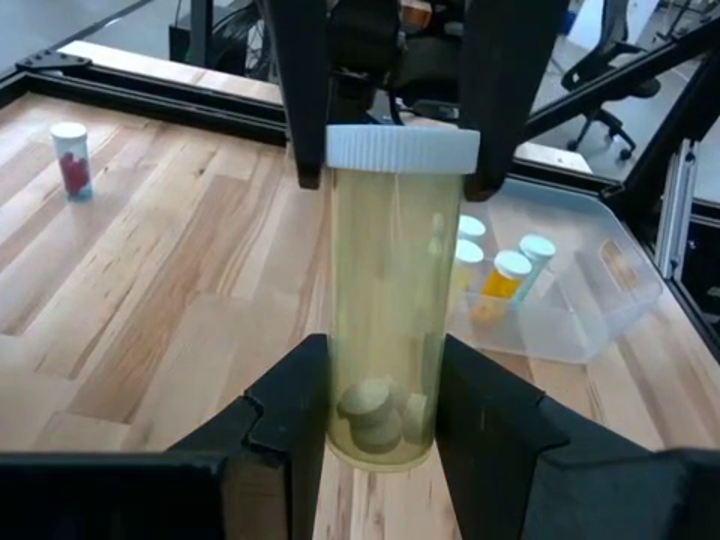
Of the spot at (450,57) and the red-labelled bottle at pixel (71,158), the one sitting further away is the spot at (450,57).
The depth of the white cap at pixel (404,147) is 8 cm.
Measured from the camera, the spot at (656,210) is 58 cm away.
The depth offset of the spot at (686,417) relative to the spot at (336,146) is 29 cm.
